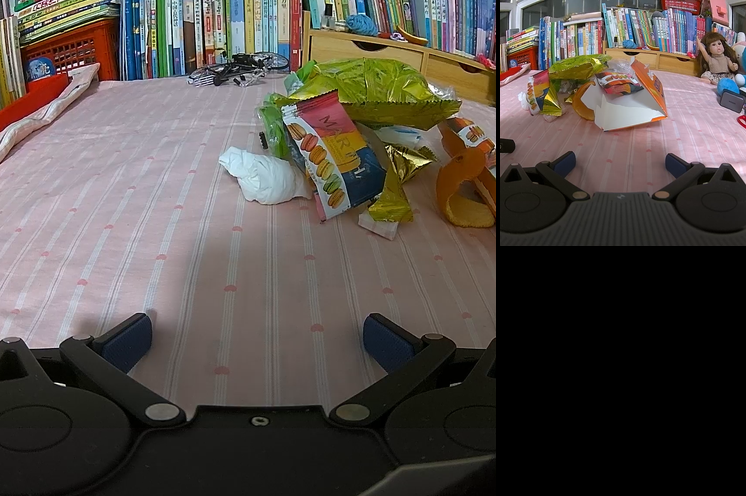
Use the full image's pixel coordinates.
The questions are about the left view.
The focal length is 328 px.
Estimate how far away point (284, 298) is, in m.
0.172
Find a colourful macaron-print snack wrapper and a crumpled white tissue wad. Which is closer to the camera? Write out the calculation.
Colourful macaron-print snack wrapper: at (331, 161), depth: about 20.2 cm
Crumpled white tissue wad: at (264, 176), depth: about 22.4 cm
Depths: 20.2 < 22.4
Closer: colourful macaron-print snack wrapper
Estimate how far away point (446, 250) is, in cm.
20.0
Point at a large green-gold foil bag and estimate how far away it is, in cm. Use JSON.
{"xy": [375, 87], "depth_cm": 23.8}
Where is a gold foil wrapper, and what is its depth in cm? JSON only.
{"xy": [392, 183], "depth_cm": 20.4}
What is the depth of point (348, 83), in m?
0.240
